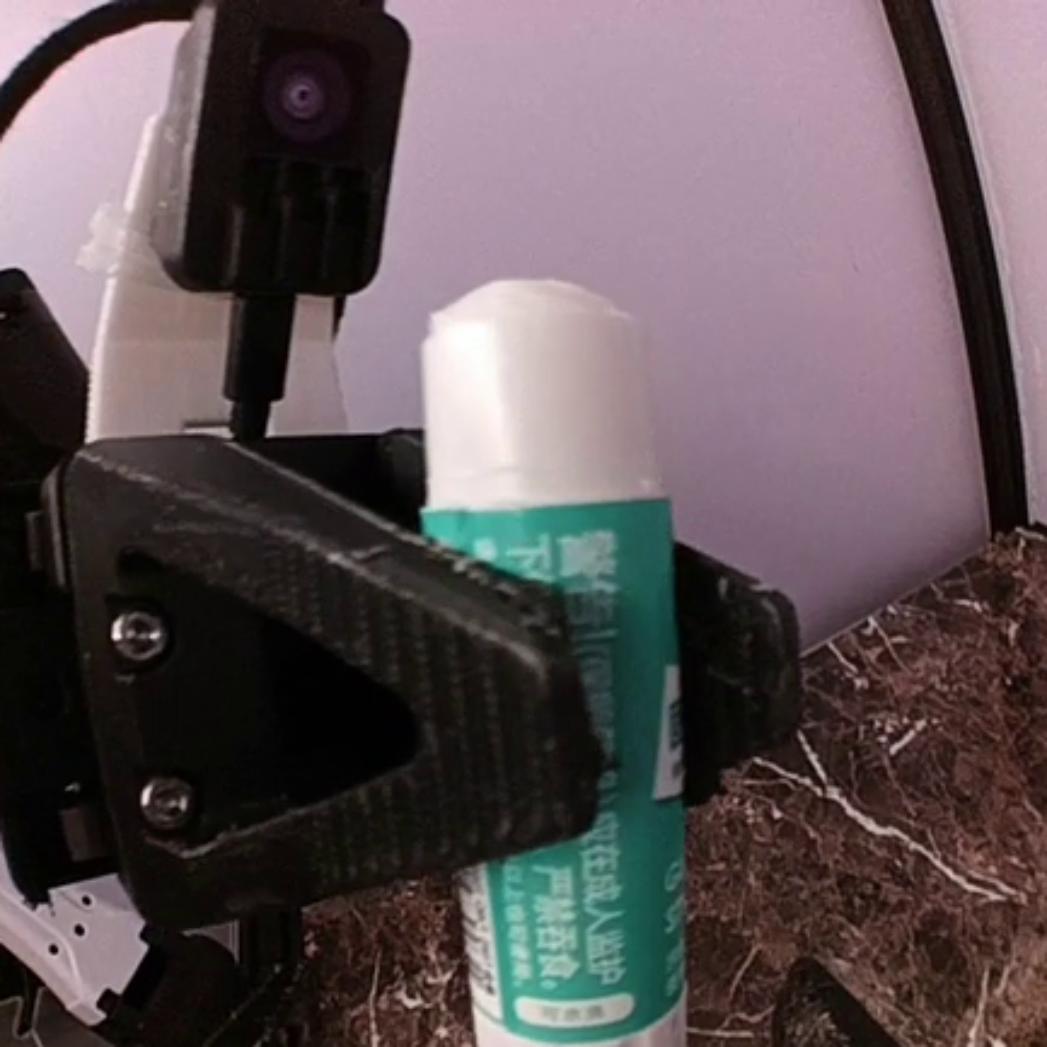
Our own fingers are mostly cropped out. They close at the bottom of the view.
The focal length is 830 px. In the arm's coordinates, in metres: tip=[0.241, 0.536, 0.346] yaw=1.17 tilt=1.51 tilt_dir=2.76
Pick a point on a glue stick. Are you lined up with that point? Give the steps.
Glue stick: pixel (545, 477)
Where the gripper would land if lowered vertically: (549, 1002)
Gap right in the picture: about 0.020 m
Gap up in the picture: about 0.006 m
Picture right, in the arm's axes = (cos(yaw), sin(yaw)) = (cos(1.17), sin(1.17)) = (0.390, 0.921)
Picture up, in the arm's axes = (-sin(yaw), cos(yaw)) = (-0.921, 0.390)
Move = gap right * picture right + gap up * picture up = 0.020 * (0.390, 0.921) + 0.006 * (-0.921, 0.390) = (0.002, 0.021) m
New position = tip + move = (0.241, 0.536) + (0.002, 0.021) = (0.243, 0.557) m
Length of the move = sqrt(0.002^2 + 0.021^2) = 0.021 m
Lined up (within 0.02 m)? 0.021 >= 0.02, so no
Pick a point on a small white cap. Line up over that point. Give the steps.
Small white cap: pixel (533, 363)
Where the gripper would land if lowered vertically: (549, 1002)
Gap right in the picture: about 0.022 m
Gap up in the picture: about 0.012 m
Picture right, in the arm's axes = (cos(yaw), sin(yaw)) = (cos(1.17), sin(1.17)) = (0.390, 0.921)
Picture up, in the arm's axes = (-sin(yaw), cos(yaw)) = (-0.921, 0.390)
Move = gap right * picture right + gap up * picture up = 0.022 * (0.390, 0.921) + 0.012 * (-0.921, 0.390) = (-0.002, 0.025) m
New position = tip + move = (0.241, 0.536) + (-0.002, 0.025) = (0.239, 0.561) m
Length of the move = sqrt((-0.002)^2 + 0.025^2) = 0.025 m
Lined up before moving (within 0.02 m)? 0.025 >= 0.02, so no
